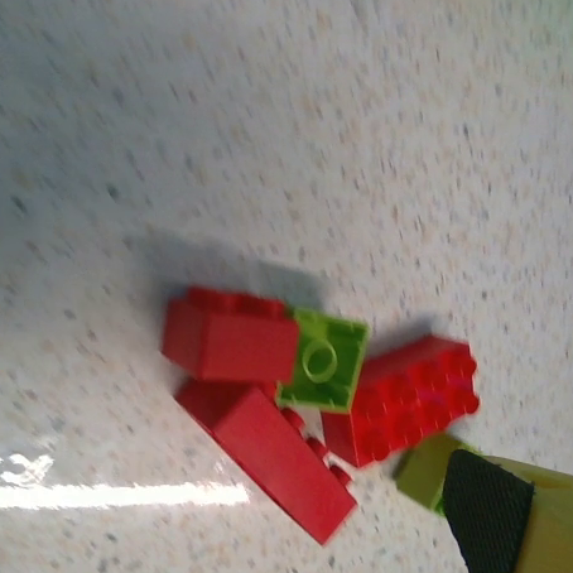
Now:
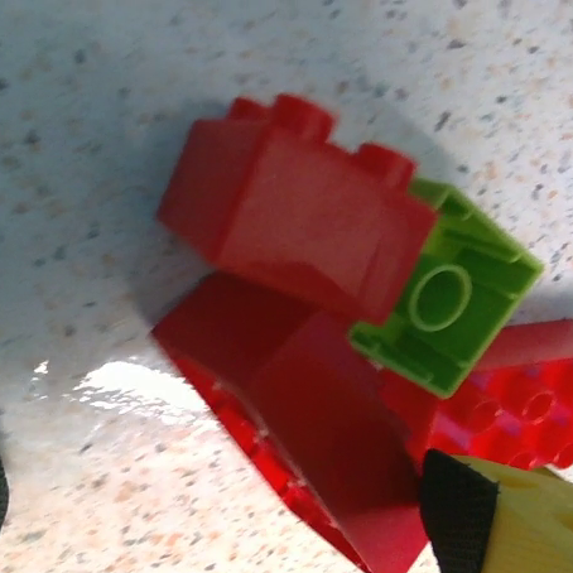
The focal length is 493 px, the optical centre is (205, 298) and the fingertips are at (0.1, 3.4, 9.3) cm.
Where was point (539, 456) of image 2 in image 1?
[423, 426]
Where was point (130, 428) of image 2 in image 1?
[177, 479]
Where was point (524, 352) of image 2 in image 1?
[395, 367]
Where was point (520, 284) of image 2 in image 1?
[361, 339]
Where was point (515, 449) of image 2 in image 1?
[409, 427]
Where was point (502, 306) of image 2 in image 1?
[356, 352]
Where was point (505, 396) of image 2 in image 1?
[389, 396]
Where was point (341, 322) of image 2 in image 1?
[270, 387]
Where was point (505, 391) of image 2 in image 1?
[388, 394]
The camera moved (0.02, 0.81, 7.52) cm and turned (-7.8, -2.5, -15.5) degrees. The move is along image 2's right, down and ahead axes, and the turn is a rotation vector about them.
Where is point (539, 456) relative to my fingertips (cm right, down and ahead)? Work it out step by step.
Same point in image 1: (423, 426)
Lens distortion: small
With the camera's turn undone = (423, 426) rotated by (7.8, 2.5, 15.5) degrees = (408, 414)
Parallax in x = 408 - 539 = -131 px
Pixels from centre = 408 - 205 = 203 px
Depth = (focal length × move right - pixels from centre × move ahead) / parallax = (493 × 0.02 - 203 × 7.52) / (-131) = (9.86 - 1526.56) / (-131) = -1516.7 / (-131) = 11.6 cm
Right of the camera ≈ 8.0 cm
Down from the camera ≈ 3.8 cm
Offset = (right, down, depth) - fingertips = (8.0, 3.8, 11.6) - (0.1, 3.4, 9.3) = (7.9, 0.4, 2.3) cm
Would closing now pinch that exact spot? no
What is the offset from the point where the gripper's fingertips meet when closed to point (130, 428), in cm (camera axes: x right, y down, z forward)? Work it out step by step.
Same point in image 1: (177, 479)
Lens distortion: small
With the camera's turn undone = (177, 479) rotated by (7.8, 2.5, 15.5) degrees = (162, 396)
Parallax in x = 162 - 130 = 32 px
Pixels from centre = 162 - 205 = -43 px
Depth = (focal length × move right - pixels from centre × move ahead) / parallax = (493 × 0.02 - (-43) × 7.52) / 32 = (9.86 - (-323.36)) / 32 = 333.22 / 32 = 10.4 cm
Right of the camera = (x - centre x) × depth / focal length = (130 - 205) × 10.4 / 493 = -1.6 cm
Down from the camera = (y - centre y) × depth / focal length = (428 - 298) × 10.4 / 493 = 2.7 cm
Offset = (right, down, depth) - fingertips = (-1.6, 2.7, 10.4) - (0.1, 3.4, 9.3) = (-1.7, -0.7, 1.1) cm
Would closing now pinch that exact spot? maybe
